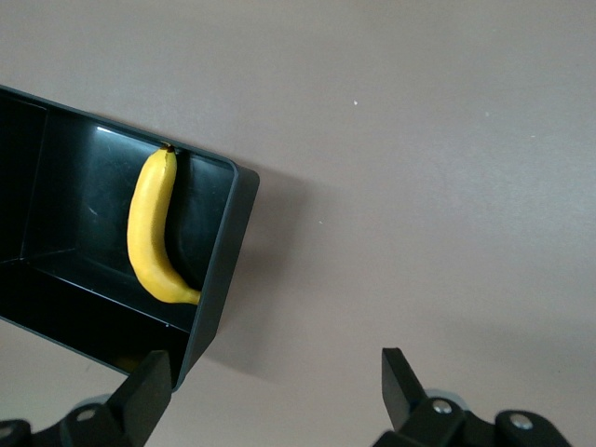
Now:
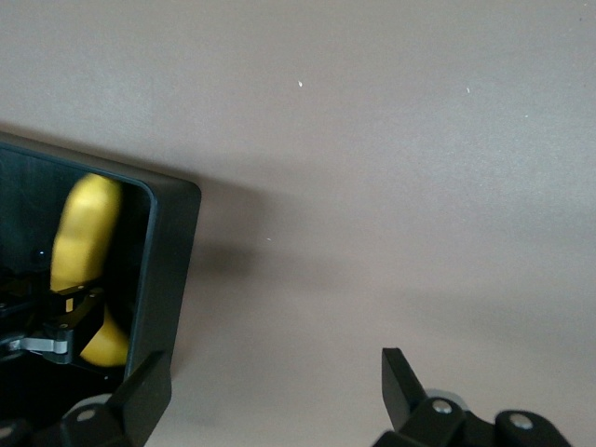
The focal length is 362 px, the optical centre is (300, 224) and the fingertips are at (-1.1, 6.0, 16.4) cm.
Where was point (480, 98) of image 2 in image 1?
[496, 120]
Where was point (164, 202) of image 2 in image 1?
[242, 179]
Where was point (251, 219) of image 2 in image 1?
[300, 205]
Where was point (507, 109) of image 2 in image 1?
[517, 130]
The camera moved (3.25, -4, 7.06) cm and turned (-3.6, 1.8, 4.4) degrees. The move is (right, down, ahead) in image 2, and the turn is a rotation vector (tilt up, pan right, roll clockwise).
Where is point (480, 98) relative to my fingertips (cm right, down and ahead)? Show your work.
Match in image 1: (496, 120)
Lens distortion: small
Without the rotation = (496, 120) rotated by (3.6, -1.8, -4.4) degrees = (476, 82)
Shift in y = 82 − 98 = -16 px
Pixels from centre = 82 − 224 = -142 px
Depth = (focal length × move down − pixels from centre × move ahead) ÷ shift = (362 × (-4) − (-142) × 7.06) ÷ (-16) = (-1448 − (-1002.52)) ÷ (-16) = -445.48 ÷ (-16) = 27.8 cm
Right of the camera ≈ 14.0 cm
Down from the camera ≈ -9.9 cm
Offset = (right, down, depth) − fingertips = (14.0, -9.9, 27.8) − (-1.1, 6.0, 16.4) = (15.1, -15.9, 11.4) cm
Would the fingertips close on that exact spot? no
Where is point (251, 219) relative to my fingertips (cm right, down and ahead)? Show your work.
Match in image 1: (300, 205)
Lens distortion: small
Without the rotation = (300, 205) rotated by (3.6, -1.8, -4.4) degrees = (286, 183)
Shift in y = 183 − 219 = -36 px
Pixels from centre = 183 − 224 = -41 px
Depth = (focal length × move down − pixels from centre × move ahead) ÷ shift = (362 × (-4) − (-41) × 7.06) ÷ (-36) = (-1448 − (-289.46)) ÷ (-36) = -1158.54 ÷ (-36) = 32.2 cm
Right of the camera = (x − centre x) × depth ÷ focal length = (251 − 300) × 32.2 ÷ 362 = -4.4 cm
Down from the camera = (y − centre y) × depth ÷ focal length = (219 − 224) × 32.2 ÷ 362 = -0.4 cm
Offset = (right, down, depth) − fingertips = (-4.4, -0.4, 32.2) − (-1.1, 6.0, 16.4) = (-3.3, -6.4, 15.8) cm
Would the fingertips close on that exact spot? no
